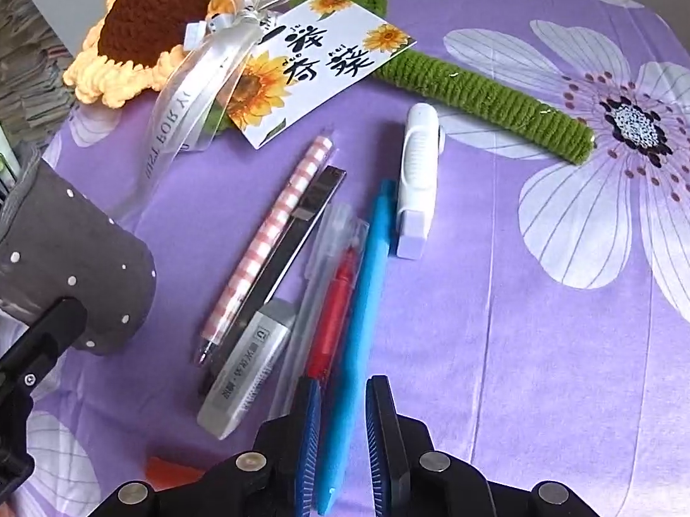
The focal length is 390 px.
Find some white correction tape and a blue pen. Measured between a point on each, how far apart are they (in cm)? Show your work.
White correction tape: at (417, 175), depth ≈ 15.6 cm
Blue pen: at (361, 309), depth ≈ 15.0 cm
Offset in the image plane ≈ 6.0 cm
Depth offset = 15.6 - 15.0 = 0.6 cm
Distance = √(offset in the image plane² + depth offset²) = √(6.0² + 0.6²) = 6.0 cm
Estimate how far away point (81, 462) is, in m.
0.155
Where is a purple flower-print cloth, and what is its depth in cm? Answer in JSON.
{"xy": [538, 297], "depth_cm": 15.1}
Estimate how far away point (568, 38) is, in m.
0.211
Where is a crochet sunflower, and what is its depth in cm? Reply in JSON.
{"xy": [147, 11], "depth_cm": 20.5}
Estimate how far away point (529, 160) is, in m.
0.177
